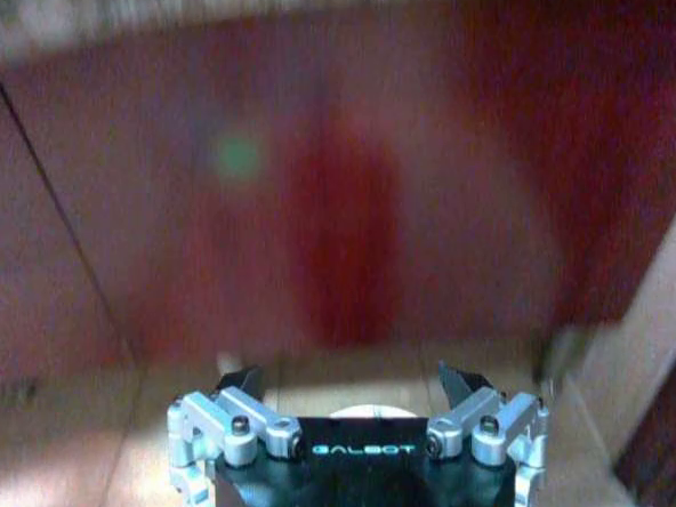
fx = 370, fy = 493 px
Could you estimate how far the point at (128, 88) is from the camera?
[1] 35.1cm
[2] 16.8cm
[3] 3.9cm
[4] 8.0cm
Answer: [1] 35.1cm
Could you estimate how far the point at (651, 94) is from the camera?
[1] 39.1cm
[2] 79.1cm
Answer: [1] 39.1cm
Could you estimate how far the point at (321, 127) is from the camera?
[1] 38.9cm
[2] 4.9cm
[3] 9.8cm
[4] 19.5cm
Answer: [1] 38.9cm
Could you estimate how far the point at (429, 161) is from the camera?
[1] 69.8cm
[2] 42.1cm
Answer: [2] 42.1cm
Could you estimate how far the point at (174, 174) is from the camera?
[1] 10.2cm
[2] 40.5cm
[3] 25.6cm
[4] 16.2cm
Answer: [2] 40.5cm
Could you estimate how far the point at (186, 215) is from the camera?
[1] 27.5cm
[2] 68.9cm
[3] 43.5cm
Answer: [3] 43.5cm
